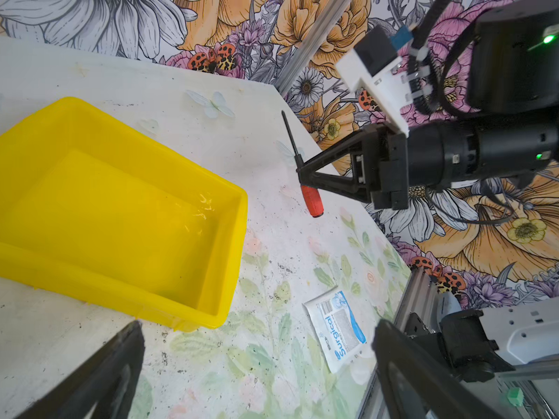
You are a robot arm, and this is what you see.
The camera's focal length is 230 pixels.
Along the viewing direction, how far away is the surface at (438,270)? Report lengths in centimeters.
73.1 centimeters.
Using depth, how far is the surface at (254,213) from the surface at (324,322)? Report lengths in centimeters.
21.1 centimeters.
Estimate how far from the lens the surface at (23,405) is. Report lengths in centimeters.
17.4 centimeters.
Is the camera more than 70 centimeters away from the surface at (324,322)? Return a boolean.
False
